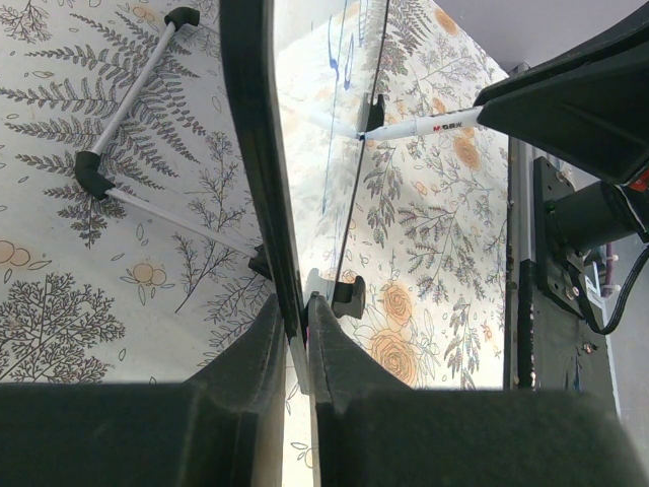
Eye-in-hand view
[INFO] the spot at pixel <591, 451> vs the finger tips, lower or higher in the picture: lower
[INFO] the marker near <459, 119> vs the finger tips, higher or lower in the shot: higher
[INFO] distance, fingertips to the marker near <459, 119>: 15.5 centimeters
